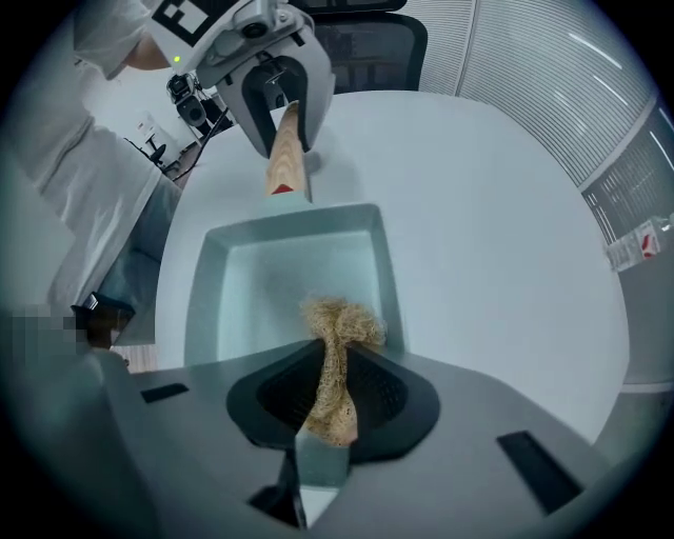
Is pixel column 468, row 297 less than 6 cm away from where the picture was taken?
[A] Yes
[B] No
B

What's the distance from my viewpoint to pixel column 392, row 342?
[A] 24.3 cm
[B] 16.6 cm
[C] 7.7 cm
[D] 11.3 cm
D

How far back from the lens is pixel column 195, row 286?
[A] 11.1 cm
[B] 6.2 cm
A

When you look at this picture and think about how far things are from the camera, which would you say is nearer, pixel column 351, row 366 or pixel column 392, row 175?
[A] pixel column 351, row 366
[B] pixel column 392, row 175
A

